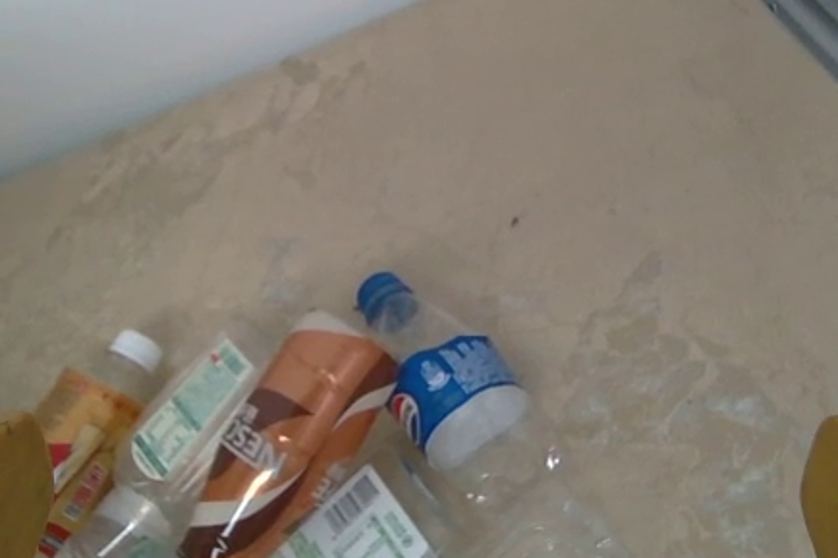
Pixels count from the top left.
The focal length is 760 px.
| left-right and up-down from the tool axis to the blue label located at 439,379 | 0.2 inches to the right and 7.4 inches down |
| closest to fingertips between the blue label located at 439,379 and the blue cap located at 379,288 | The blue label |
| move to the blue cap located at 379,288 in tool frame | 1.1 inches to the left, 7.3 inches down and 11.7 inches forward |
